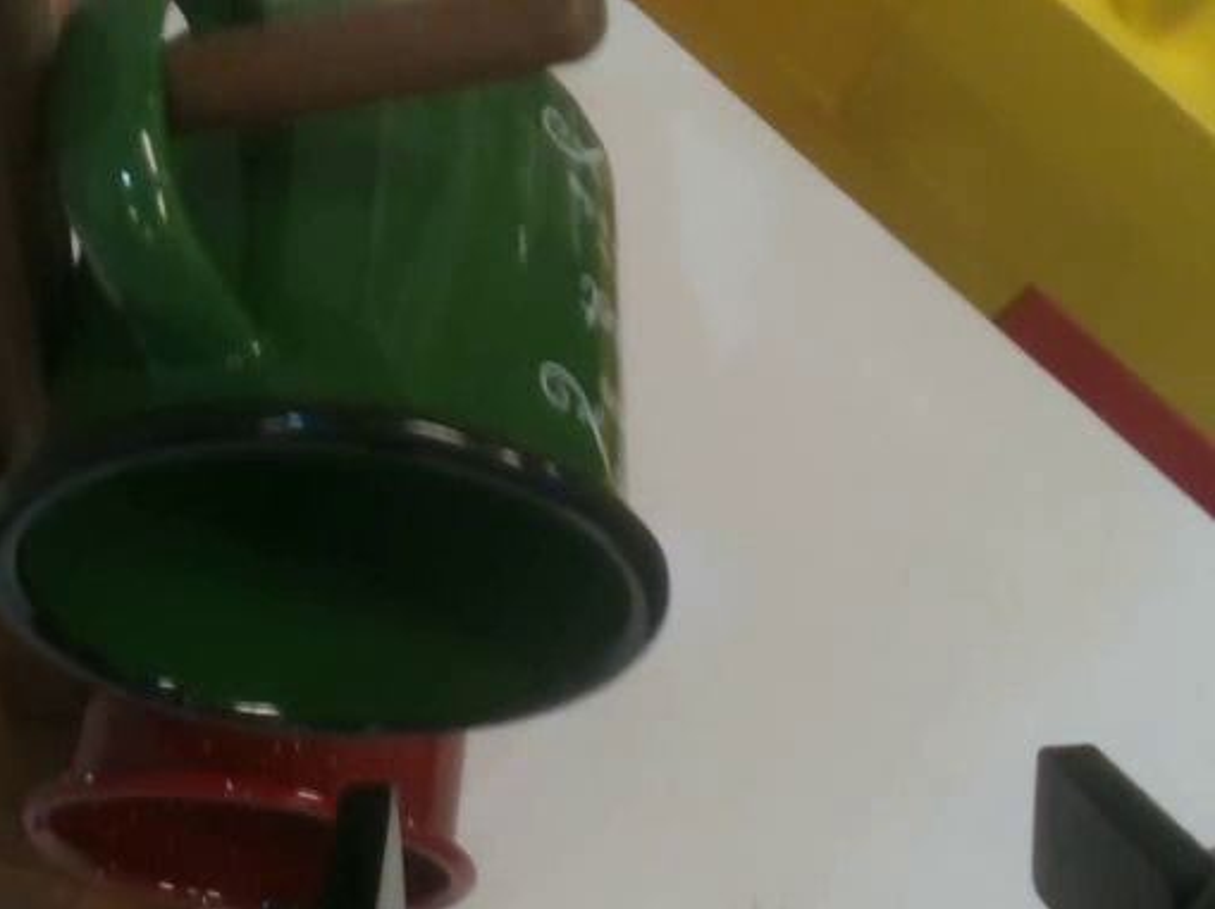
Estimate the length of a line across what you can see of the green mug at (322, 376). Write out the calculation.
True size ≈ 7.1 cm
Opposite edges: (69, 336), (618, 424)
Apparent size = √((618 − 69)² + (424 − 336)²) = 556 px
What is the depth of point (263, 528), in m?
0.232
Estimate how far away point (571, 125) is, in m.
0.207
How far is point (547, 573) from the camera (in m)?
0.215
